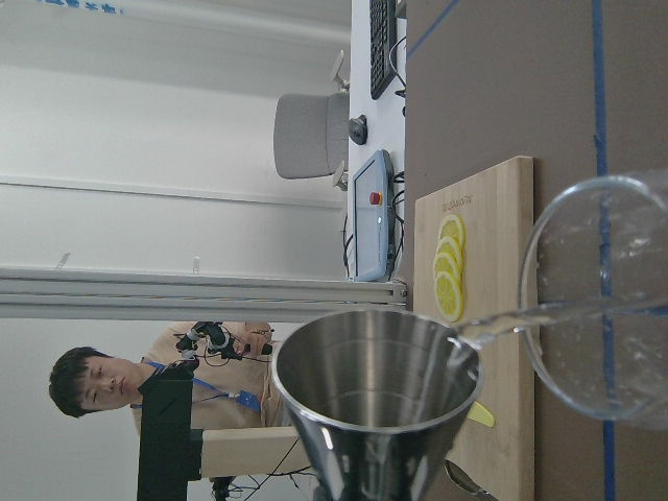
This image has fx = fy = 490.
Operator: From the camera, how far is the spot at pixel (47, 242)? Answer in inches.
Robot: Approx. 93.8 inches
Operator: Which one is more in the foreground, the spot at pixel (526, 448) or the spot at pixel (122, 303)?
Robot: The spot at pixel (526, 448)
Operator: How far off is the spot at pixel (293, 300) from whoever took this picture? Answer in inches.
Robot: Approx. 27.0 inches
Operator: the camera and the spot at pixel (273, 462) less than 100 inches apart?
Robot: Yes
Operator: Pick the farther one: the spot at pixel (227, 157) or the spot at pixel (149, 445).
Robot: The spot at pixel (227, 157)
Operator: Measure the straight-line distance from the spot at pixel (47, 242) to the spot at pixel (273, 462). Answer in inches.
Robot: Approx. 70.0 inches
